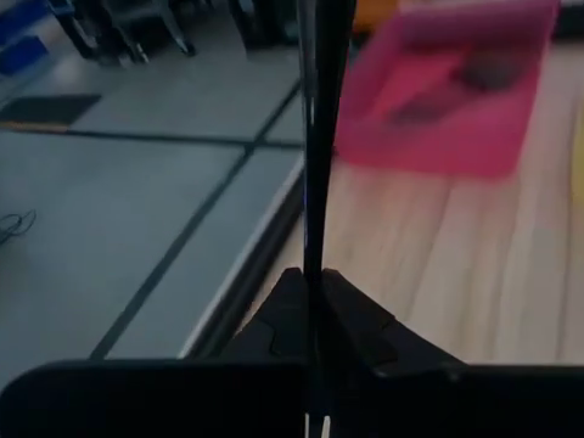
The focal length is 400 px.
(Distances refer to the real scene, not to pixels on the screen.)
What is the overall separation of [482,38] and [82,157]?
2638 millimetres

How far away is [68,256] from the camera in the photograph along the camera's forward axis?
6.154 ft

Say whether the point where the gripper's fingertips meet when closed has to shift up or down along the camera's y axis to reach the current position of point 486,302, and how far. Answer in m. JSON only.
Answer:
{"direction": "down", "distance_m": 0.041}

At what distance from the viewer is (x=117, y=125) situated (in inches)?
107.80

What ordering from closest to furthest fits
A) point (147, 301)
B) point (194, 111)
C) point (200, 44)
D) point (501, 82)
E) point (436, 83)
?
point (501, 82) → point (436, 83) → point (147, 301) → point (194, 111) → point (200, 44)

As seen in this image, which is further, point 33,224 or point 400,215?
point 33,224

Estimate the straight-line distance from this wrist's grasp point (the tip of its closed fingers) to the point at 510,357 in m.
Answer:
0.213

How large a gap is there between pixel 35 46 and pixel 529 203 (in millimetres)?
5621

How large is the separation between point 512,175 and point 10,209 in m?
2.785

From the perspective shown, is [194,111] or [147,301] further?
[194,111]

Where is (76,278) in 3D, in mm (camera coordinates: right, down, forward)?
(-977, 267, 1747)

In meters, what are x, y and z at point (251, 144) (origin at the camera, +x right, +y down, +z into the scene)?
(-0.217, -0.394, 2.081)

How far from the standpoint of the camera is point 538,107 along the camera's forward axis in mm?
410

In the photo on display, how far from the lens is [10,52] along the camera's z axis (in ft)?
14.181

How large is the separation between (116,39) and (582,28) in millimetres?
3854

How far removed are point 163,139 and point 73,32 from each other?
2.106 meters

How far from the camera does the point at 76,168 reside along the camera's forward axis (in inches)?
97.64

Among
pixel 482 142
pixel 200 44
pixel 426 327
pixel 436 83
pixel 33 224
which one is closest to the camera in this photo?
pixel 426 327

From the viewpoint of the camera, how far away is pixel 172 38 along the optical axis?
3.538m

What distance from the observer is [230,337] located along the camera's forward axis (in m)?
0.328

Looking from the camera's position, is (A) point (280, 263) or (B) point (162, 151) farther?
(B) point (162, 151)

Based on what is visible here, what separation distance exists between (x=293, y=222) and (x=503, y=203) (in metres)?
0.189

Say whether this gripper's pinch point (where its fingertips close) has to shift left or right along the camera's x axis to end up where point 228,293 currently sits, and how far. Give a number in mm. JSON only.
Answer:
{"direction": "left", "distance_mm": 64}

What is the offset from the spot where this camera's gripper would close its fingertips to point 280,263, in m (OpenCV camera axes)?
(-0.019, 0.022, 0.261)

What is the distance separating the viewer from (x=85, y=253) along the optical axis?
1846 mm

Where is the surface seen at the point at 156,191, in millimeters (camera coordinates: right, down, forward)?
(-707, -142, 2035)

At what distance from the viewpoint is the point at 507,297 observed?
0.936 feet
